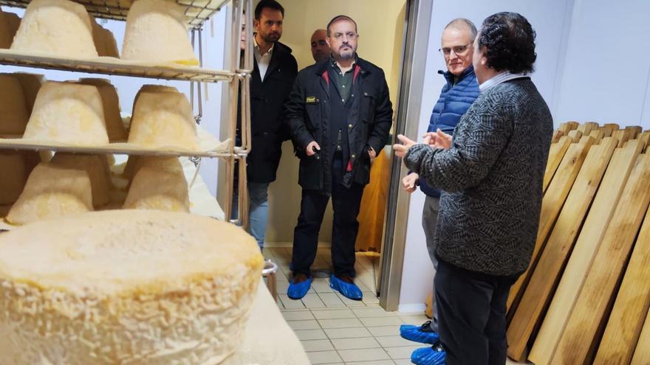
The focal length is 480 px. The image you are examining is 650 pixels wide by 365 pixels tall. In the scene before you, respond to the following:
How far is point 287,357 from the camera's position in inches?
34.7

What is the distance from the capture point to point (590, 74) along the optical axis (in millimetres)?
2660

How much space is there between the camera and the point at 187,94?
8.61ft

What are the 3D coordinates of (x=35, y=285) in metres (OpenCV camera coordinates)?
(-0.34, 0.12, 0.56)

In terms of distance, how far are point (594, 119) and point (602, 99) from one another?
11cm

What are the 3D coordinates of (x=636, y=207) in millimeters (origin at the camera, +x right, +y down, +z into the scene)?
(1347, 109, 2088)

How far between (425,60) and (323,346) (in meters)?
1.60

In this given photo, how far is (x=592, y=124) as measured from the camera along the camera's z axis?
2516 millimetres

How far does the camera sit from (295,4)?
360 centimetres

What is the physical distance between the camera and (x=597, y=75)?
262cm

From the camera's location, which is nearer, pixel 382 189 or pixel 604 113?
pixel 604 113

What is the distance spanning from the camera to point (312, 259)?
3100 millimetres

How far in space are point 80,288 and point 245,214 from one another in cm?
72

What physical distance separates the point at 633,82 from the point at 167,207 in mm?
2312

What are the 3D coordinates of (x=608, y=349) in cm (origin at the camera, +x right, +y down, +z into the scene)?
(117, 69, 199)

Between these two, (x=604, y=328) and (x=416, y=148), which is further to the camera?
(x=604, y=328)

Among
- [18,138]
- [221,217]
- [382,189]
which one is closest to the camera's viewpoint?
[18,138]

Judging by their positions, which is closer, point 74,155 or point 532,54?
point 74,155

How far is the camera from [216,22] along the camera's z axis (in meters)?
2.58

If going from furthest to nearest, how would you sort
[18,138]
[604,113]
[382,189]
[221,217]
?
[382,189]
[604,113]
[221,217]
[18,138]

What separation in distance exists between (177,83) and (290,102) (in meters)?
0.70

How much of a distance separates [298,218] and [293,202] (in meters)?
0.76

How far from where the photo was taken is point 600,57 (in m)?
2.60
